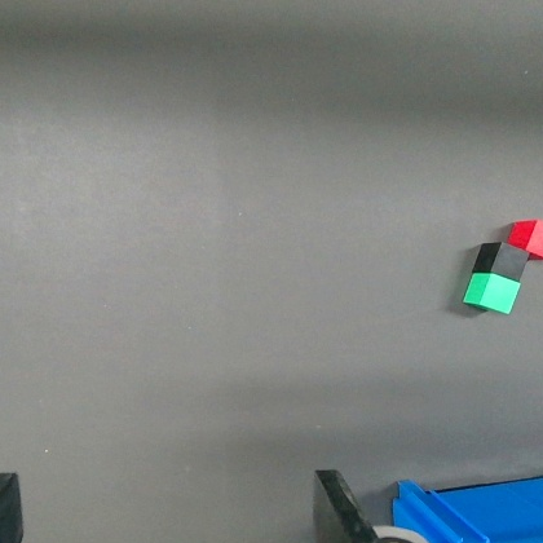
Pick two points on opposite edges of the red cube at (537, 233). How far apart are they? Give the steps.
Physical size ≈ 3.7 cm
Edge pixels: (530, 253), (542, 220)
Size in the image = sqrt((542 - 530)^2 + (253 - 220)^2) = 35 px
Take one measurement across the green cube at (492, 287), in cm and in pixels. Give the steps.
Physical size ≈ 3.9 cm
Edge pixels: (486, 309), (497, 275)
Size in the image = sqrt((497 - 486)^2 + (309 - 275)^2) = 36 px
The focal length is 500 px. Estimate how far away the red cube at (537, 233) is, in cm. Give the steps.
Depth = focal length * physical size / size in the image = 500 * 3.7 / 35 = 52.9 cm
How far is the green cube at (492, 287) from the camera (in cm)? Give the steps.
Depth = focal length * physical size / size in the image = 500 * 3.9 / 36 = 54.2 cm
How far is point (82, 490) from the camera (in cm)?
56.7
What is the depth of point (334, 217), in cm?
55.7
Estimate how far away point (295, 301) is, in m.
0.56
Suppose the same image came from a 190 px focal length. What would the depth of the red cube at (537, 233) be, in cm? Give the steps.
Depth = focal length * physical size / size in the image = 190 * 3.7 / 35 = 20.1 cm
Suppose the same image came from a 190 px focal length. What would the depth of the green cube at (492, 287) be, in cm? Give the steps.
Depth = focal length * physical size / size in the image = 190 * 3.9 / 36 = 20.6 cm
